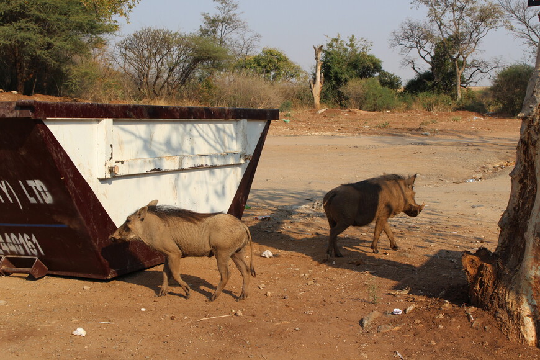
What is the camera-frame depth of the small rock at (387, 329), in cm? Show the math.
Opposite edges: (377, 329), (401, 327)
Actual size across the line of sight ≈ 18.5 cm
Size in pixels = √((401 − 377)² + (329 − 327)²) = 24 px
Focal length ≈ 550 px
Distance = focal length × actual size ÷ size in pixels = 550 × 18.5 ÷ 24 = 424.0 cm
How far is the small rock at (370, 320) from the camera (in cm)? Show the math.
Opposite edges: (361, 328), (379, 312)
Actual size across the line of sight ≈ 19.1 cm
Size in pixels = √((379 − 361)² + (328 − 312)²) = 24 px
Distance = focal length × actual size ÷ size in pixels = 550 × 19.1 ÷ 24 = 437.7 cm
